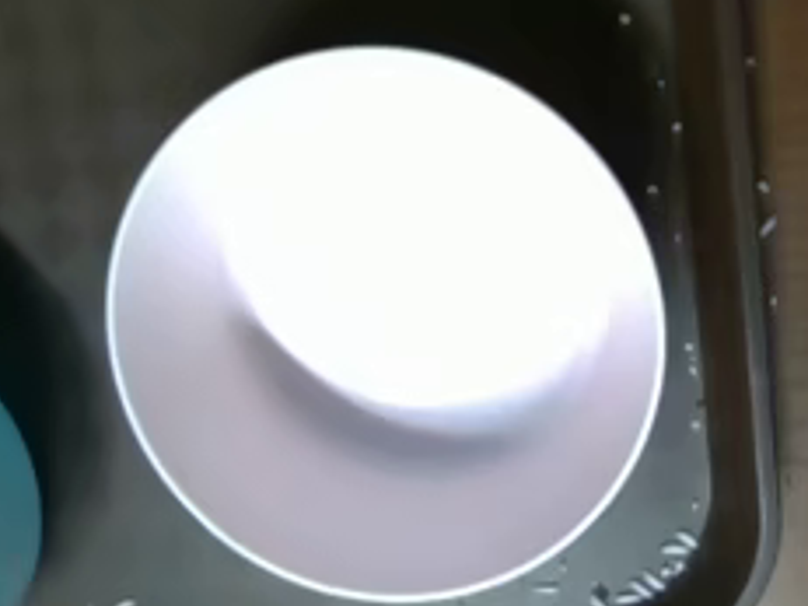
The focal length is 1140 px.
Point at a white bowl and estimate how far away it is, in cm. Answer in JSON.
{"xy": [390, 313], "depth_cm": 28.1}
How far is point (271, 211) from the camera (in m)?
0.278
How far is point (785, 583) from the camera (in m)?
0.282
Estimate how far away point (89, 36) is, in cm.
28.6
